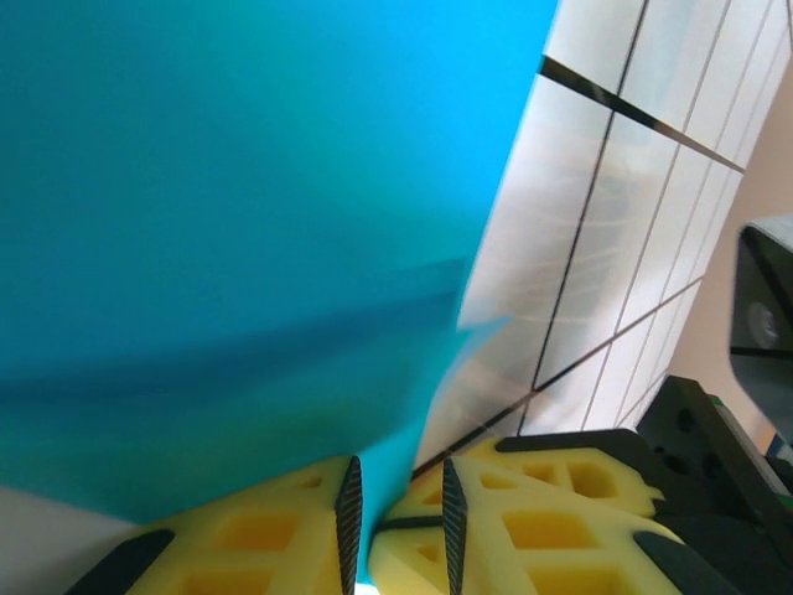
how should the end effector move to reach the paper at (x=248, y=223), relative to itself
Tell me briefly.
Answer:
The fingertips need to go 2.0 centimetres to the left, 5.3 centimetres up and 0.8 centimetres back.
